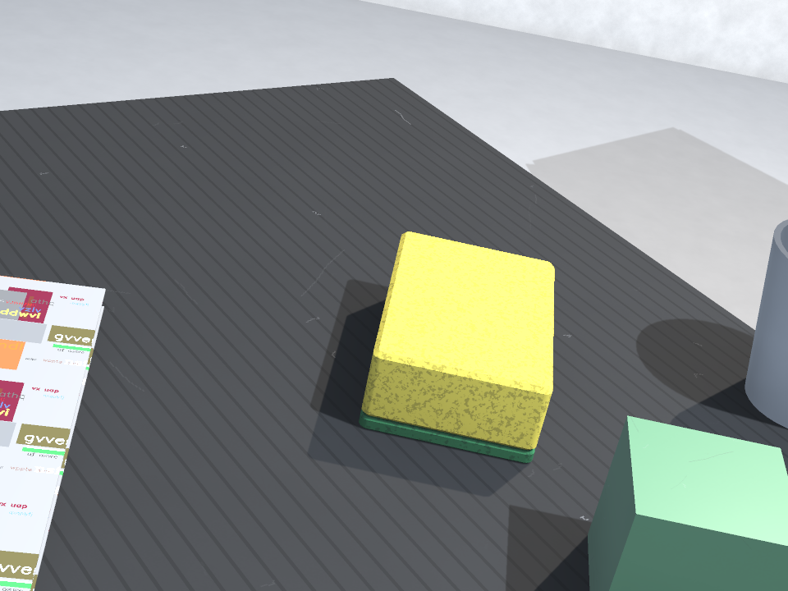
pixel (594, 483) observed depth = 544 millimeters
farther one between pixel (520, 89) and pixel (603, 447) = pixel (520, 89)
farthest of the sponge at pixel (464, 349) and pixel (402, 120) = pixel (402, 120)
